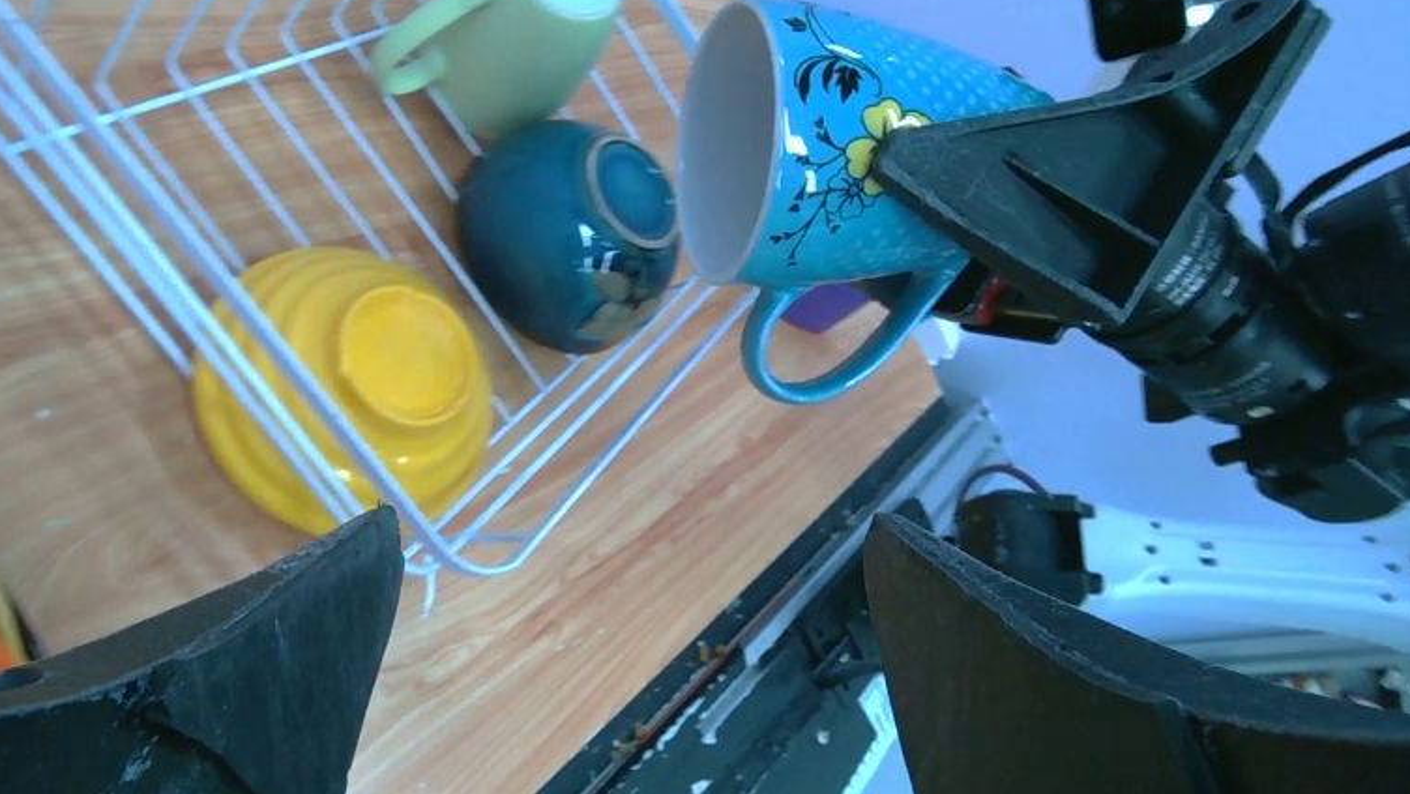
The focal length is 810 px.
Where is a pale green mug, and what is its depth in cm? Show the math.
Pixel: (500, 42)
Opposite edges: (371, 55), (600, 55)
Apparent size = 600 - 371 = 229 px
True size ≈ 10.6 cm
Distance = focal length · true size / apparent size = 810 · 10.6 / 229 = 37.5 cm
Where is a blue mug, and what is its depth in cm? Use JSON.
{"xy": [815, 79], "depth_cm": 20.9}
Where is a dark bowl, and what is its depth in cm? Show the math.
Pixel: (568, 195)
Opposite edges: (509, 137), (637, 328)
Apparent size = √((637 - 509)² + (328 - 137)²) = 230 px
True size ≈ 11.1 cm
Distance = focal length · true size / apparent size = 810 · 11.1 / 230 = 39.1 cm
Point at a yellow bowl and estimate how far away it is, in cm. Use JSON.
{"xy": [375, 328], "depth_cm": 29.9}
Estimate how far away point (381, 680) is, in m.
0.341
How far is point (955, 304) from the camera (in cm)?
28.4
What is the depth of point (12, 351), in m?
0.285
